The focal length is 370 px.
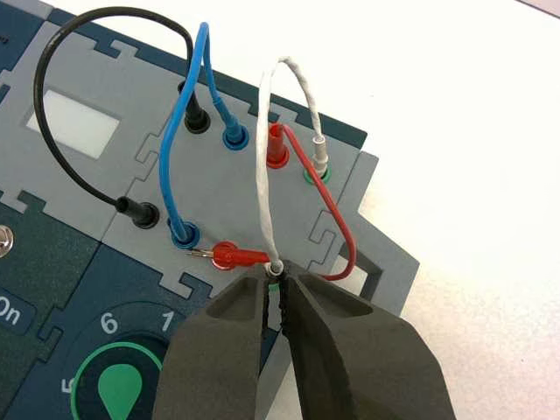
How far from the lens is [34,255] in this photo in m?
0.181

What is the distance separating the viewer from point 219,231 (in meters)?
0.185

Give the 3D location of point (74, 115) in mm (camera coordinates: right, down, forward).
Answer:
(-115, -53, 199)

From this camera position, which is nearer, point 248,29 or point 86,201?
point 86,201

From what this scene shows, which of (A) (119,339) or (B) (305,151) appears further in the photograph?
(B) (305,151)

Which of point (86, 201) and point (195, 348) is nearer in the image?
point (195, 348)

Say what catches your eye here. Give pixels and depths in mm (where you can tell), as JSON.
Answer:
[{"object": "loose red plug", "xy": [237, 255], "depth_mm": 173}, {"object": "white wire", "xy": [264, 180]}, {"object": "red wire", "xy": [335, 214]}]

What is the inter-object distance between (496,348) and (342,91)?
0.214 metres

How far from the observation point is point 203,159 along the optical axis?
0.194m

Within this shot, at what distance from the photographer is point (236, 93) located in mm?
203

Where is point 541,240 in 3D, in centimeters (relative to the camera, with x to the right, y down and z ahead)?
(18.7, 2.2, 28.0)

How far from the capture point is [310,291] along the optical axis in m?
0.109

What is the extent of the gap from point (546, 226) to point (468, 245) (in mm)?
59

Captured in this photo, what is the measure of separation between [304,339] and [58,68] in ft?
0.670

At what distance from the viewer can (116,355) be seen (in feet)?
0.499

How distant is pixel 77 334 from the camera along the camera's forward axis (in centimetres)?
17.3

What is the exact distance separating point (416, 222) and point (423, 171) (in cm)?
4.0

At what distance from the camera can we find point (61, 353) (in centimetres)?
17.1
